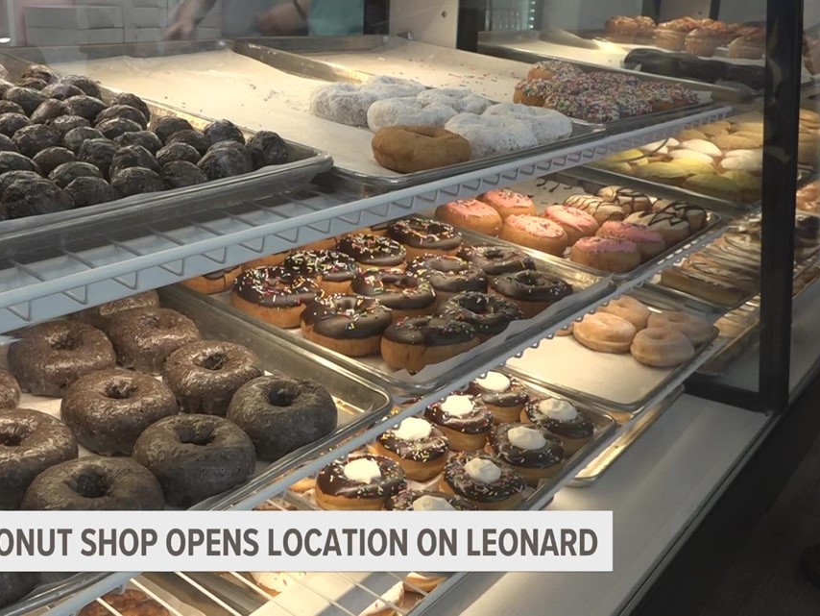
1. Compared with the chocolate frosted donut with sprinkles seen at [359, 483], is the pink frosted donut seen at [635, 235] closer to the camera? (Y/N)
N
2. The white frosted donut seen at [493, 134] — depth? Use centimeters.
138.2 centimeters
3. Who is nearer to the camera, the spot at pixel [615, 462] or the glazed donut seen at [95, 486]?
The glazed donut seen at [95, 486]
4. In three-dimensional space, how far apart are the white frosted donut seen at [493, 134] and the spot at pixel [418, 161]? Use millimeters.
114 millimeters
